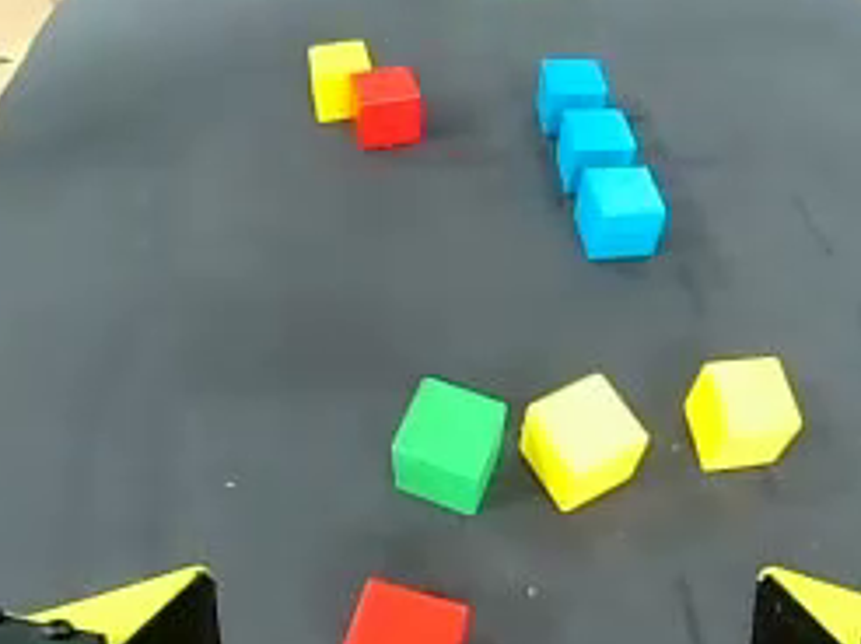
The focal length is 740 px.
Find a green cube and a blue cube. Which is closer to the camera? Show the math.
Green cube: pixel (446, 442), depth ≈ 23.1 cm
Blue cube: pixel (617, 204), depth ≈ 31.0 cm
Depths: 23.1 < 31.0
Closer: green cube
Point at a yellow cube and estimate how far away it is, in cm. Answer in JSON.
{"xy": [586, 442], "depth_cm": 23.6}
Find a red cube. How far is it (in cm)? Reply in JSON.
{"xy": [407, 635], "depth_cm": 19.2}
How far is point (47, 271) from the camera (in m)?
0.297
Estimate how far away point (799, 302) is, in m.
0.324
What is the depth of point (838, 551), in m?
0.249
